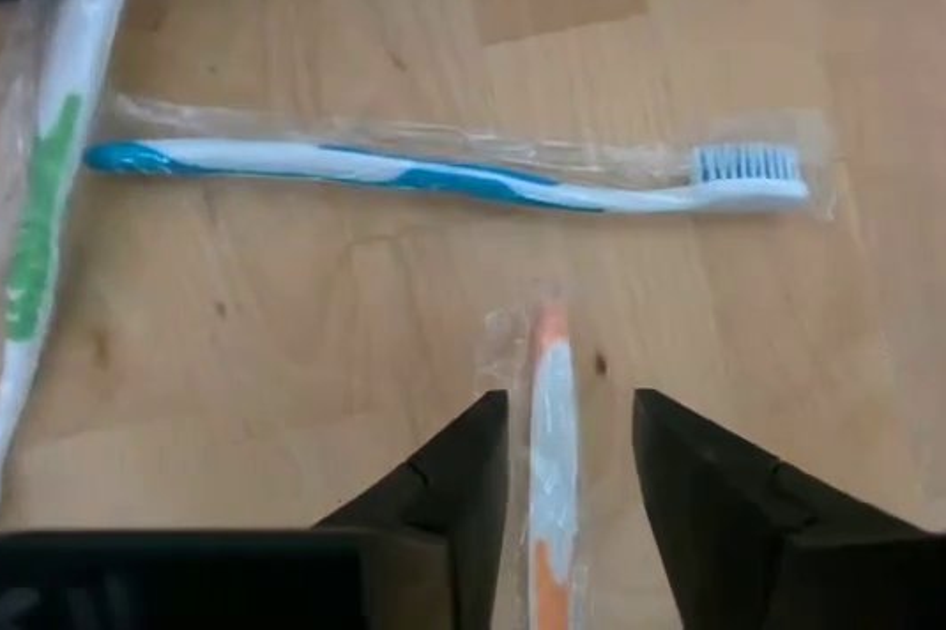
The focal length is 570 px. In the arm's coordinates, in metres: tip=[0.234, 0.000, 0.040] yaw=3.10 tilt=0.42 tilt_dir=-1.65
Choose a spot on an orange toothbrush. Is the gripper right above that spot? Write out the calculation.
Orange toothbrush: at (554, 418)
Where the gripper would land: (550, 393)
Error right in the picture ≈ 0.001 m
Error up in the picture ≈ -0.007 m
Picture right, in the arm's axes = (cos(yaw), sin(yaw)) = (cos(3.10), sin(3.10)) = (-0.999, 0.042)
Picture up, in the arm's axes = (-sin(yaw), cos(yaw)) = (-0.042, -0.999)
Move = error right × picture right + error up × picture up = 0.001 × (-0.999, 0.042) + (-0.007) × (-0.042, -0.999) = (-0.001, 0.007) m
Goal = tip + move = (0.234, 0.000) + (-0.001, 0.007) = (0.233, 0.007) m
Distance to move = √((-0.001)² + 0.007²) = 0.007 m
Lined up (within 0.02 m)? 0.007 < 0.02, so yes
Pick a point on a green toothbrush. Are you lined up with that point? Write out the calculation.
Green toothbrush: at (20, 259)
Where the gripper would land: (550, 393)
Error right in the picture ≈ -0.133 m
Error up in the picture ≈ 0.034 m
Picture right, in the arm's axes = (cos(yaw), sin(yaw)) = (cos(3.10), sin(3.10)) = (-0.999, 0.042)
Picture up, in the arm's axes = (-sin(yaw), cos(yaw)) = (-0.042, -0.999)
Move = error right × picture right + error up × picture up = -0.133 × (-0.999, 0.042) + 0.034 × (-0.042, -0.999) = (0.131, -0.040) m
Goal = tip + move = (0.234, 0.000) + (0.131, -0.040) = (0.365, -0.040) m
Distance to move = √(0.131² + (-0.040)²) = 0.137 m
Lined up (within 0.02 m)? 0.137 ≥ 0.02, so no
